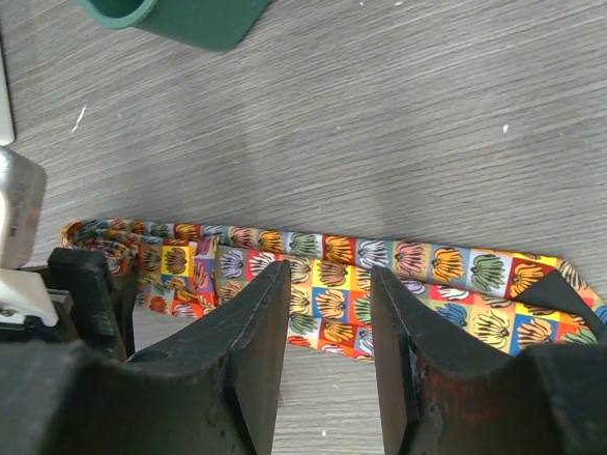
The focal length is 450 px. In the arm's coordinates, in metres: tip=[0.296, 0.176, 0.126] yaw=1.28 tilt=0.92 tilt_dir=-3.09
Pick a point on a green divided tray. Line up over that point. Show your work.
Green divided tray: at (197, 9)
Spot straight below the gripper: (410, 250)
Offset right in the picture ≈ -0.100 m
Offset up in the picture ≈ 0.127 m
Picture right, in the arm's axes = (cos(yaw), sin(yaw)) = (cos(1.28), sin(1.28)) = (0.287, 0.958)
Picture up, in the arm's axes = (-sin(yaw), cos(yaw)) = (-0.958, 0.287)
Move = offset right * picture right + offset up * picture up = -0.100 * (0.287, 0.958) + 0.127 * (-0.958, 0.287) = (-0.150, -0.059) m
Goal = tip + move = (0.296, 0.176) + (-0.150, -0.059) = (0.146, 0.117) m
Distance to move = sqrt((-0.150)^2 + (-0.059)^2) = 0.161 m
Lined up before the move (within 0.02 m)? 0.161 >= 0.02, so no
